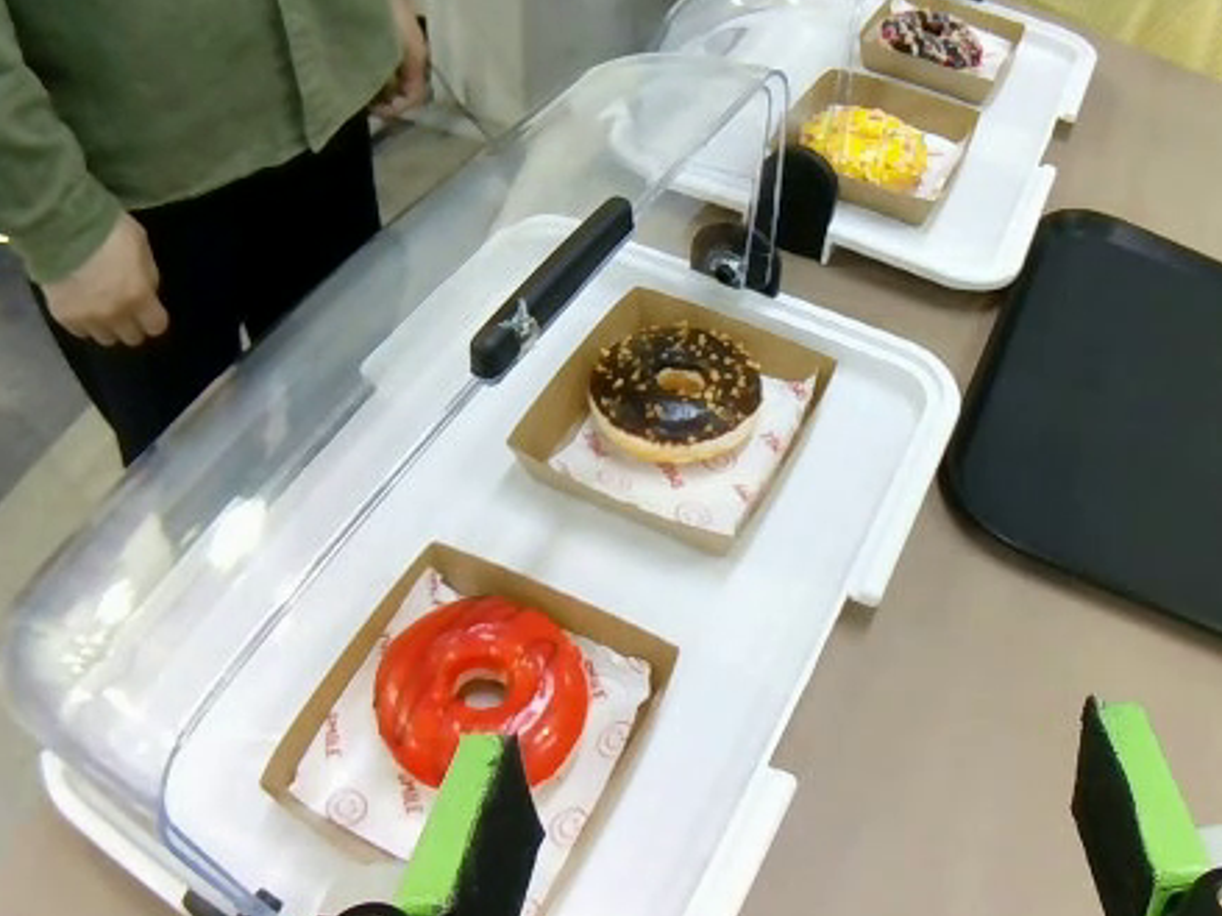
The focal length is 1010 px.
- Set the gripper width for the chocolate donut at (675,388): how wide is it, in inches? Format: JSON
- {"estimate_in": 3.6}
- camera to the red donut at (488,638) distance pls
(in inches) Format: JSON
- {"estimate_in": 16.3}
